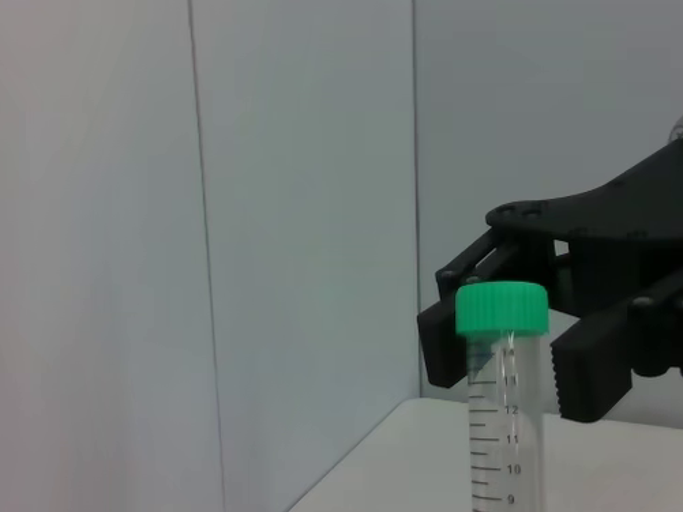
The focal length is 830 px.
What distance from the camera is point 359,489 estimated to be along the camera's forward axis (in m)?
0.690

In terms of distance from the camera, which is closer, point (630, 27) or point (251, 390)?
point (251, 390)

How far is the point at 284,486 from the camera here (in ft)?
2.116

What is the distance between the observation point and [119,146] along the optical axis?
0.444 meters

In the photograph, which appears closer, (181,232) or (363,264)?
(181,232)

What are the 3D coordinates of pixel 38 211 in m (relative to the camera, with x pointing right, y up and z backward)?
(-0.145, 0.021, -0.395)

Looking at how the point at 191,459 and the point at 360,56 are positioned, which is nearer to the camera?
the point at 191,459

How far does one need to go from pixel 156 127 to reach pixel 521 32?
0.435m

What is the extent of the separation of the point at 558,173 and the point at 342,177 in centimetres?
22.7

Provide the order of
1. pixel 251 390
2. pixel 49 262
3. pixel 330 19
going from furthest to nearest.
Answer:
1. pixel 330 19
2. pixel 251 390
3. pixel 49 262

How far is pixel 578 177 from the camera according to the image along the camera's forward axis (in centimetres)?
79.3

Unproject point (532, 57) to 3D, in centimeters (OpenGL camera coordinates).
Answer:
(17.7, 18.4, -78.5)

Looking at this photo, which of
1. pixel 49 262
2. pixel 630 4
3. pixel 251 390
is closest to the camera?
pixel 49 262

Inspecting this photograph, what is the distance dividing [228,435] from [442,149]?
40.0cm

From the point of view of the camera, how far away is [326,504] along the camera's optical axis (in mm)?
663

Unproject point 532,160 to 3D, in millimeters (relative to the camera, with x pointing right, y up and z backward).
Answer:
(182, 92, -806)

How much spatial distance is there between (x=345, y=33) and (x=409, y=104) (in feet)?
0.518

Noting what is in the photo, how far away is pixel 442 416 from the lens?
0.846m

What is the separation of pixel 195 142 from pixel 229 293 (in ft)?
0.351

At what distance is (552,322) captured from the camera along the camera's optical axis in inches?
32.99

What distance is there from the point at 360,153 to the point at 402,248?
0.475ft

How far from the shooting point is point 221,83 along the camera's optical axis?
528 millimetres

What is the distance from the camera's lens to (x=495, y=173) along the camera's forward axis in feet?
2.698
